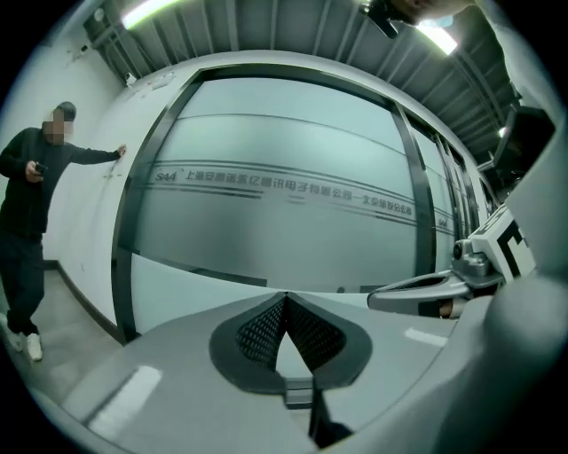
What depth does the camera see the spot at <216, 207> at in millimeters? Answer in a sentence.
The spot at <216, 207> sits about 641 mm away.
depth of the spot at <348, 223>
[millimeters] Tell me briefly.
Maybe 678 mm.
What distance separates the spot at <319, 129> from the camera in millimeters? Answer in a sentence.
That's 745 mm.
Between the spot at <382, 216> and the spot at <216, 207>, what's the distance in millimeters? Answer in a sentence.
That's roughly 953 mm.
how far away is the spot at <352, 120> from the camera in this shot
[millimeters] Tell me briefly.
Estimated at 786 mm.
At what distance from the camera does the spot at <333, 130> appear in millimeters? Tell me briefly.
Maybe 753 mm.
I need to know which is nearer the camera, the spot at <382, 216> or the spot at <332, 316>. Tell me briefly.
The spot at <332, 316>, I think.
